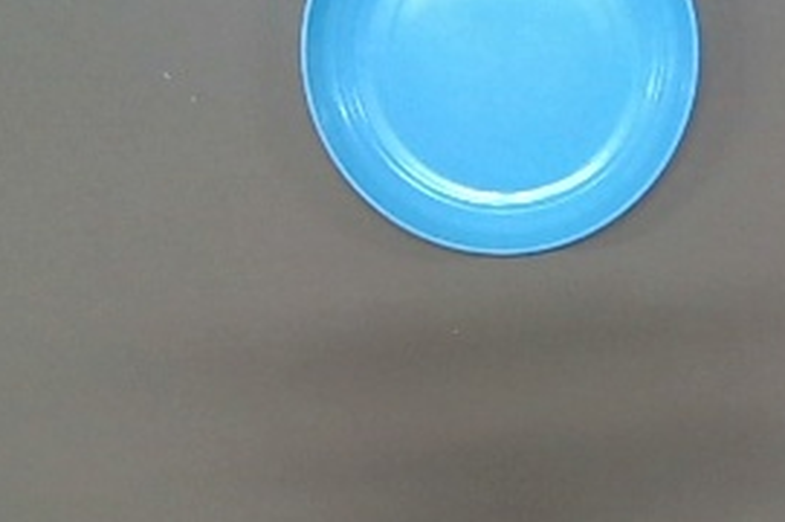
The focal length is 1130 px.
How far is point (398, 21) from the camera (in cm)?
56.7
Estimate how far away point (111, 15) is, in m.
0.57
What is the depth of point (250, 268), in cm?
60.5
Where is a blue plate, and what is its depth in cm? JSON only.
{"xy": [496, 27], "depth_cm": 56.9}
